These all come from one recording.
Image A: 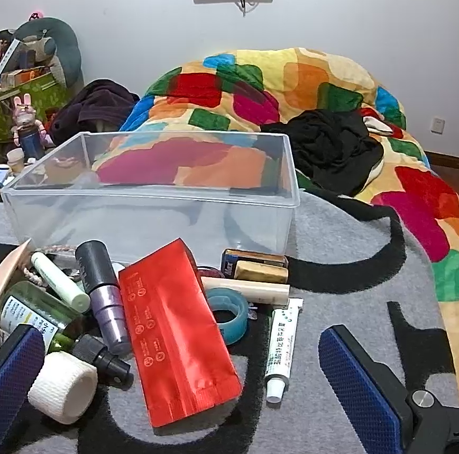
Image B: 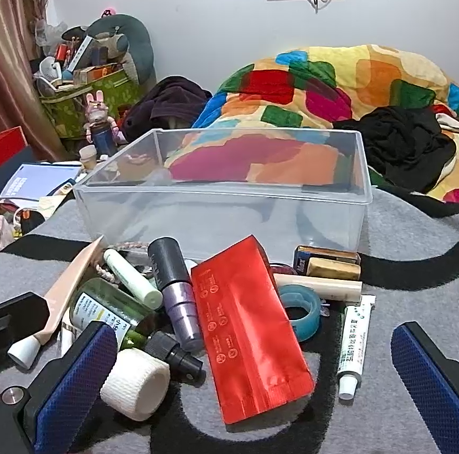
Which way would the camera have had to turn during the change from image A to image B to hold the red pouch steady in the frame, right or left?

Right

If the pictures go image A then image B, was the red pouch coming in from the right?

No

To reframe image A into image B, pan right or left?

Left

